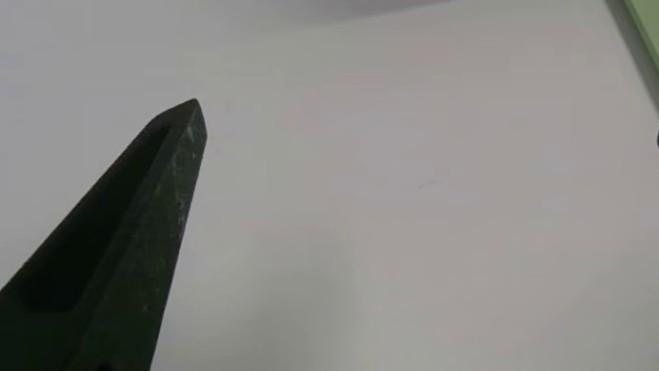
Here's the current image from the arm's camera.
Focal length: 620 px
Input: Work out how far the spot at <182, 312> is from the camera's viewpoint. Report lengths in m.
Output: roughly 0.342 metres
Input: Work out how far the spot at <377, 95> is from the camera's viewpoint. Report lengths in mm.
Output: roughly 376 millimetres
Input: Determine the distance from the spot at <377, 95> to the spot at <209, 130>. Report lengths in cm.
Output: roughly 10.6 centimetres
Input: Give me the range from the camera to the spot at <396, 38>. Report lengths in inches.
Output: roughly 15.4 inches
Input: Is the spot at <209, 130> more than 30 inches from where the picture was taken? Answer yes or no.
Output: no
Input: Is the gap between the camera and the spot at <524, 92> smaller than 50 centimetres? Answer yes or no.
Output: yes
